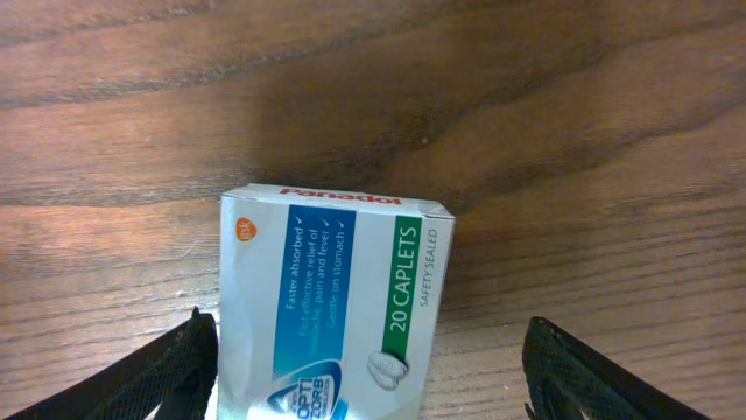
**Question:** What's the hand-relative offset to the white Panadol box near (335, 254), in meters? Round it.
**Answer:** Left by 0.01m, up by 0.03m, back by 0.00m

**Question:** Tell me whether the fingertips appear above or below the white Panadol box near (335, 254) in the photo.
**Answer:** Below

